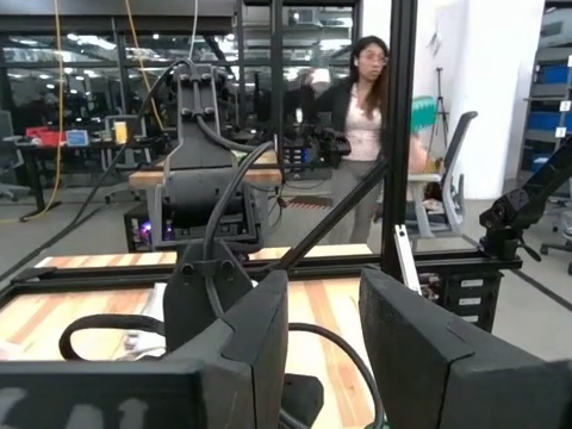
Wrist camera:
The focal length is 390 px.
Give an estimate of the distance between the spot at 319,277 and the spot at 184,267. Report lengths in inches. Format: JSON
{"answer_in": 23}
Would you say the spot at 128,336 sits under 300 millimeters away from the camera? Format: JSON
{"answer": false}
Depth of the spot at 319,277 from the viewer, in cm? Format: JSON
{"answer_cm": 80}
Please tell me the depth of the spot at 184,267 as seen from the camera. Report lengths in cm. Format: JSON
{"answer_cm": 24}
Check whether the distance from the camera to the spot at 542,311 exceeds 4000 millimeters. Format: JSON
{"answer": false}
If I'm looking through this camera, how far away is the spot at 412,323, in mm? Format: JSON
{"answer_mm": 71}
